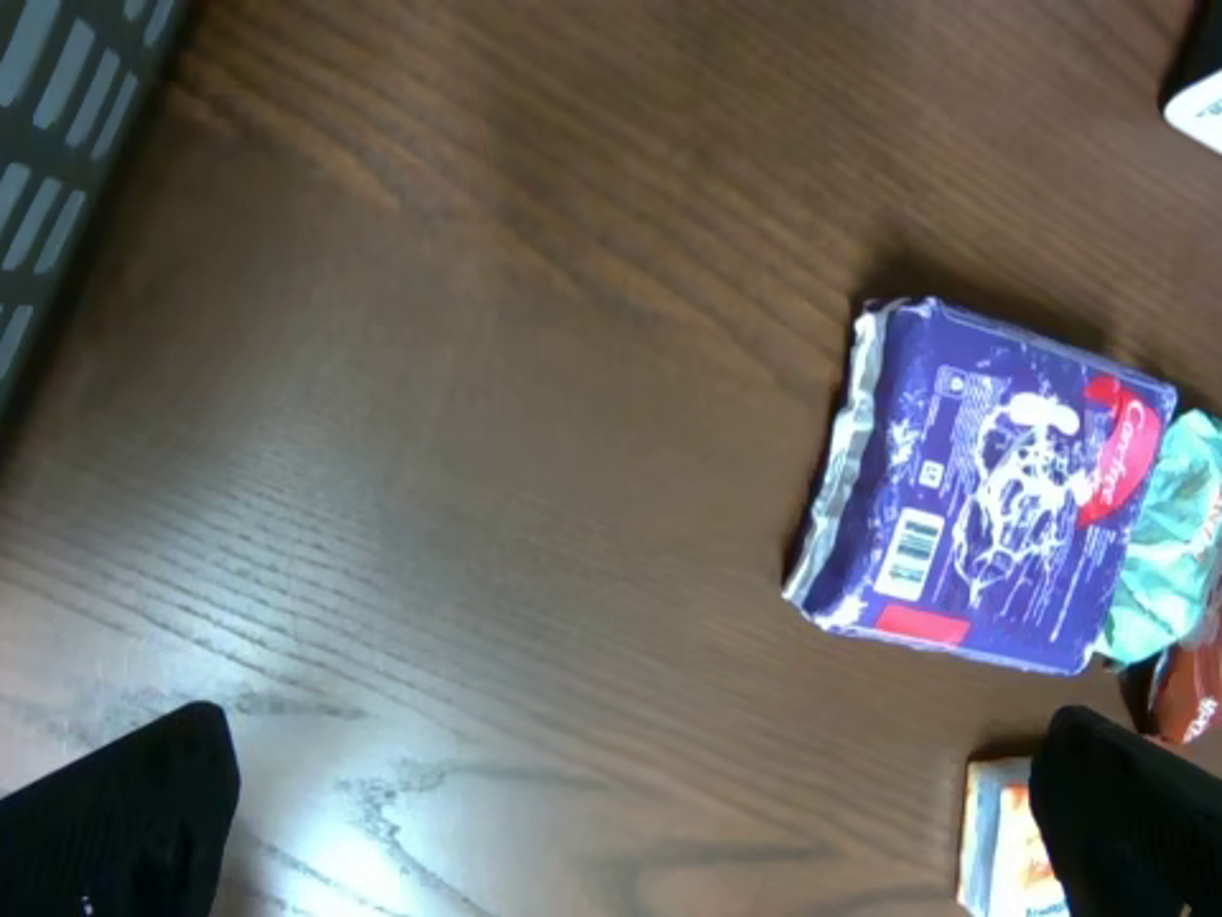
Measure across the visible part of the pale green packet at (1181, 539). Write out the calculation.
Physical size ≈ 10.9 cm
Opposite edges: (1142, 658), (1221, 422)
Apparent size = √((1221 - 1142)² + (658 - 422)²) = 249 px
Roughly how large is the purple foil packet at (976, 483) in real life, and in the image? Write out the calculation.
Physical size ≈ 12.4 cm
Opposite edges: (923, 647), (1025, 332)
Apparent size = √((1025 - 923)² + (647 - 332)²) = 331 px
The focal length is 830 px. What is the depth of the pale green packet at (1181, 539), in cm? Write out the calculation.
Distance from the camera = focal length × physical size / apparent size = 830 × 10.9 / 249 = 36.3 cm
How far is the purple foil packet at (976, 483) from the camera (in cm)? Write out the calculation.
Distance from the camera = focal length × physical size / apparent size = 830 × 12.4 / 331 = 31.1 cm
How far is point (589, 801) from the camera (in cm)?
34.9
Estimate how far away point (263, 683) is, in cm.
31.3
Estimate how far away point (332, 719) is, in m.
0.321
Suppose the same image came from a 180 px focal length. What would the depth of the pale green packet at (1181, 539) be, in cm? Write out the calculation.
Distance from the camera = focal length × physical size / apparent size = 180 × 10.9 / 249 = 7.9 cm
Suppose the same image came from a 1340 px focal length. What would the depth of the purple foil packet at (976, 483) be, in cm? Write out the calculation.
Distance from the camera = focal length × physical size / apparent size = 1340 × 12.4 / 331 = 50.2 cm
